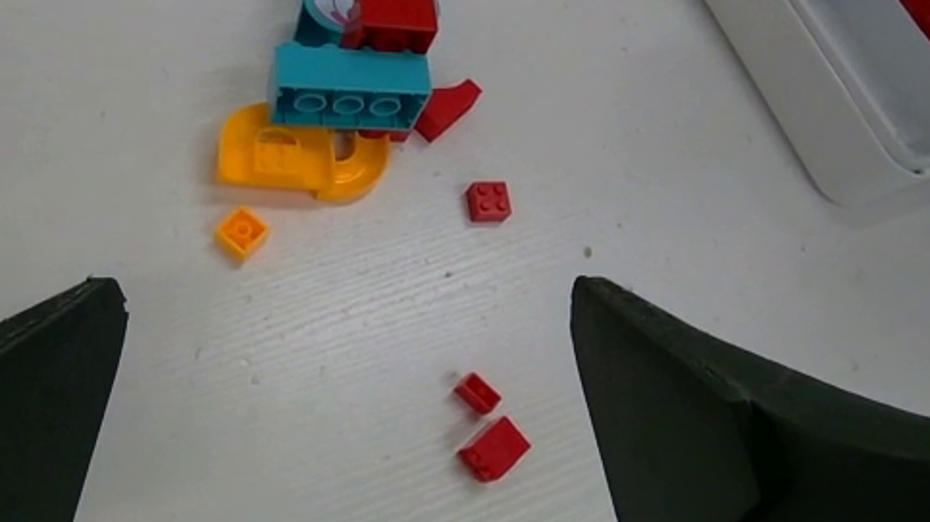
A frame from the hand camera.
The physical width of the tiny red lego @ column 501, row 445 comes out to 24 mm.
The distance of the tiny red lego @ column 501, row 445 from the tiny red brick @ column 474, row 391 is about 24 mm.
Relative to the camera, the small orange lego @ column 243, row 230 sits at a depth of 303 mm.
